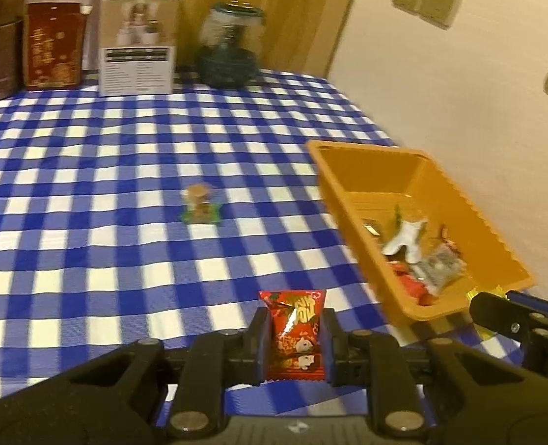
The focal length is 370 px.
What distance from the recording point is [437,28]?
1.783ft

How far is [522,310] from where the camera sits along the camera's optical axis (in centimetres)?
14.9

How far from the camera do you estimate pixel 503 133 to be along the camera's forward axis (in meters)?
0.459

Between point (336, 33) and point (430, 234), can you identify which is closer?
point (430, 234)

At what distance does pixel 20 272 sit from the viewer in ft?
0.965

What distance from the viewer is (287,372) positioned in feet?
0.428

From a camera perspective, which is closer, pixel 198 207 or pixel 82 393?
pixel 82 393

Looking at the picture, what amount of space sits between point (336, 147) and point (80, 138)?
36.8cm

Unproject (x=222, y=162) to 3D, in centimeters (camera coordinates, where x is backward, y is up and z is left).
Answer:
(-50.1, 8.3, 7.2)

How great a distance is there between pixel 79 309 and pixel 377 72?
698 millimetres

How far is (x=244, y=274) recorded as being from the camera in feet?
1.196

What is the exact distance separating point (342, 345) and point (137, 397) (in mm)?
59

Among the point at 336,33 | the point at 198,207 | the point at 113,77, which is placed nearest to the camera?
the point at 198,207

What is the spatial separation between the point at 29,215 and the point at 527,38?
0.695m

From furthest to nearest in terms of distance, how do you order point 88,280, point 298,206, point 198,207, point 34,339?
1. point 298,206
2. point 198,207
3. point 88,280
4. point 34,339

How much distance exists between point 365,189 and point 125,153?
13.61 inches

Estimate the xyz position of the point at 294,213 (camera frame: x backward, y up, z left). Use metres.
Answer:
(-0.454, 0.012, -0.026)

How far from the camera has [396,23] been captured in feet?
2.081

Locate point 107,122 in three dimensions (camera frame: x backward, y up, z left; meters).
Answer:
(-0.520, 0.156, 0.263)

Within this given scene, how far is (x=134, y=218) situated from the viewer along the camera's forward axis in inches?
15.26

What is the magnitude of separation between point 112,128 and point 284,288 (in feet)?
1.203

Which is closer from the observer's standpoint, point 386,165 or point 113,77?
point 386,165

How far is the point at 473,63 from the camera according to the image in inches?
19.26
